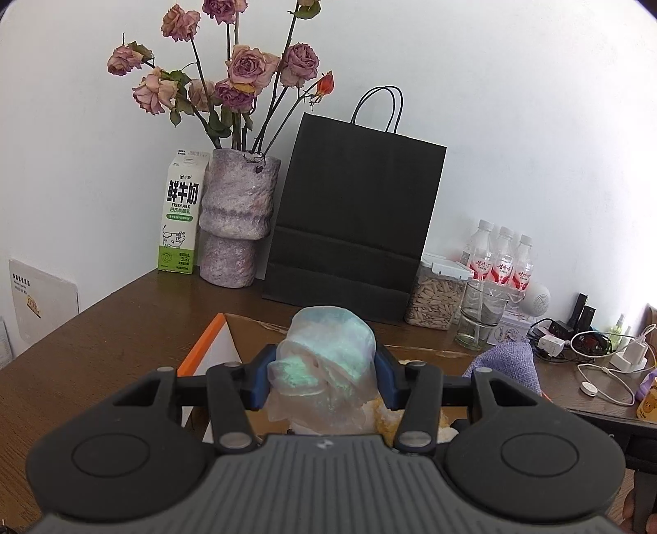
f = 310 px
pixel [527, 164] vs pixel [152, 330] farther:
Pixel [527, 164]
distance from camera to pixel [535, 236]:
60.4 cm
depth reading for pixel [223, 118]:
44.2 cm
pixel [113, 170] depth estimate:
57.2 cm
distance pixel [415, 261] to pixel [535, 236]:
36.6 cm
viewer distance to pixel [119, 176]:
57.6 cm
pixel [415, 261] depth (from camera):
50.8 cm
